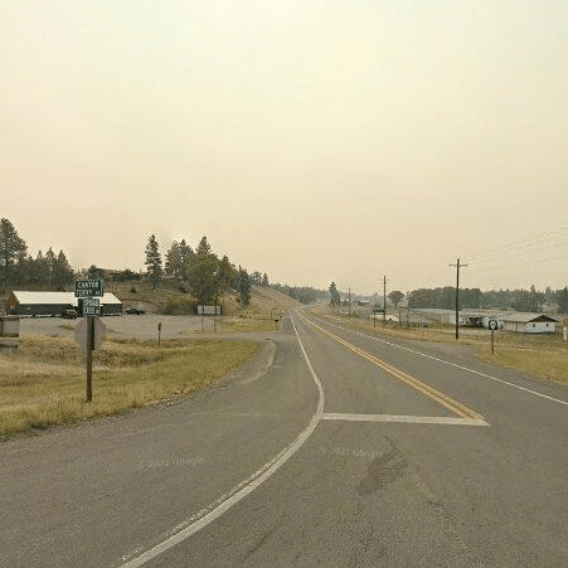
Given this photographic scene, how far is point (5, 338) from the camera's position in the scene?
1273cm

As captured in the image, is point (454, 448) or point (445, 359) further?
point (445, 359)

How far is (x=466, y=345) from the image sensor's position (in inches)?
1516

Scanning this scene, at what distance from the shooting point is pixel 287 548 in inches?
167

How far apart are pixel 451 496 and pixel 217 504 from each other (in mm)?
3119

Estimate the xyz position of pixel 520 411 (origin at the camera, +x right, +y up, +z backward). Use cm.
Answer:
(647, -352, -1134)

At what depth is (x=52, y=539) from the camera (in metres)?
4.39

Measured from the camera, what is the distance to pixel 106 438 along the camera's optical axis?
8.27m

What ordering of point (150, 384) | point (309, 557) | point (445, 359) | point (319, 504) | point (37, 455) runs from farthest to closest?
point (445, 359) > point (150, 384) > point (37, 455) > point (319, 504) > point (309, 557)

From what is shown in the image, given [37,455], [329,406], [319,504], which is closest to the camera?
[319,504]

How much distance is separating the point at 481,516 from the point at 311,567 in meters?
2.40

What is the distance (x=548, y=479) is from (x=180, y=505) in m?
5.45

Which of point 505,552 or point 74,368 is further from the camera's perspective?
point 74,368

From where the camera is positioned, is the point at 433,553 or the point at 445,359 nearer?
the point at 433,553

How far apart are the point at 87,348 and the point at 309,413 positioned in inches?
253

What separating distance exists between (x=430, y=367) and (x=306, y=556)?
1865 cm

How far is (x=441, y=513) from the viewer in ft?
16.7

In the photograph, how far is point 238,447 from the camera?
7.67 metres

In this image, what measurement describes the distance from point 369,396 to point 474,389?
14.4ft

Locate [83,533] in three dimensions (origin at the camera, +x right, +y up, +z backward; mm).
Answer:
(-2152, -2703, -4516)

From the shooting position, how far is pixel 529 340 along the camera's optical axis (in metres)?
60.3

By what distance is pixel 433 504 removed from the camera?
17.5 ft

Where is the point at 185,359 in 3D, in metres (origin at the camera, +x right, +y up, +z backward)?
(-6.74, -5.34, -29.26)
